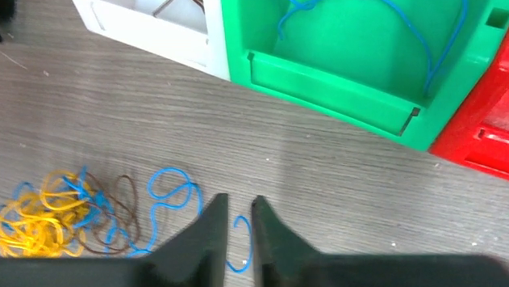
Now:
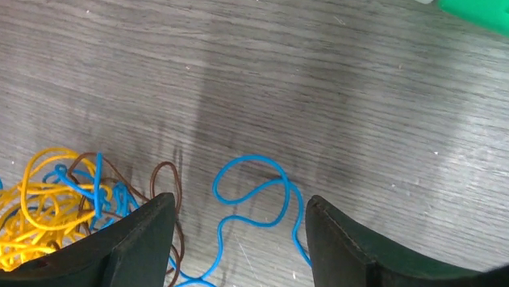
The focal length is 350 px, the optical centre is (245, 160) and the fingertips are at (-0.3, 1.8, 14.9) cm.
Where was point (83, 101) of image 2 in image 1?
[81, 147]
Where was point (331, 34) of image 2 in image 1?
[206, 99]
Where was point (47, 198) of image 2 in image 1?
[57, 197]
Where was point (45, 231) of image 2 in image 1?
[55, 211]
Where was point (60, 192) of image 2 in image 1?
[64, 195]
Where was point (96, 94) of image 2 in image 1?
[88, 143]
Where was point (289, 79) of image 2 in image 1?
[188, 125]
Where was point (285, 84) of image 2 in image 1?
[186, 128]
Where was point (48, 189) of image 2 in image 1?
[58, 195]
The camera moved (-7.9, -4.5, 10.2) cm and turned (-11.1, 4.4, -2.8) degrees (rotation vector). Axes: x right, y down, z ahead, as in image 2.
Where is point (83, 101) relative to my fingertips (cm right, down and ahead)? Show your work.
In image 1: (81, 147)
Lens distortion: small
With the camera's turn undone = (81, 147) rotated by (11.1, -4.4, 2.8) degrees = (44, 66)
Parallax in x = 44 − 83 = -39 px
Pixels from centre = 44 − 245 = -201 px
Depth = (focal length × move right − pixels from centre × move ahead) ÷ parallax = (350 × (-7.9) − (-201) × 10.2) ÷ (-39) = (-2765 − (-2050.2)) ÷ (-39) = -714.8 ÷ (-39) = 18.3 cm
Right of the camera = (x − centre x) × depth ÷ focal length = (83 − 245) × 18.3 ÷ 350 = -8.5 cm
Down from the camera = (y − centre y) × depth ÷ focal length = (101 − 160) × 18.3 ÷ 350 = -3.1 cm
From the fingertips = (right, down, depth) − fingertips = (-8.5, -3.1, 18.3) − (-0.3, 1.8, 14.9) = (-8.2, -4.9, 3.4) cm
If I closed now, would that point be between the fingertips? no
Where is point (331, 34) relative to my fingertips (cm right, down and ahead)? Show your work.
In image 1: (206, 99)
Lens distortion: small
With the camera's turn undone = (206, 99) rotated by (11.1, -4.4, 2.8) degrees = (180, 22)
Parallax in x = 180 − 331 = -151 px
Pixels from centre = 180 − 245 = -65 px
Depth = (focal length × move right − pixels from centre × move ahead) ÷ parallax = (350 × (-7.9) − (-65) × 10.2) ÷ (-151) = (-2765 − (-663)) ÷ (-151) = -2102 ÷ (-151) = 13.9 cm
Right of the camera = (x − centre x) × depth ÷ focal length = (331 − 245) × 13.9 ÷ 350 = 3.4 cm
Down from the camera = (y − centre y) × depth ÷ focal length = (34 − 160) × 13.9 ÷ 350 = -5.0 cm
From the fingertips = (right, down, depth) − fingertips = (3.4, -5.0, 13.9) − (-0.3, 1.8, 14.9) = (3.7, -6.8, -1.0) cm
If I closed now, would that point be between the fingertips? no
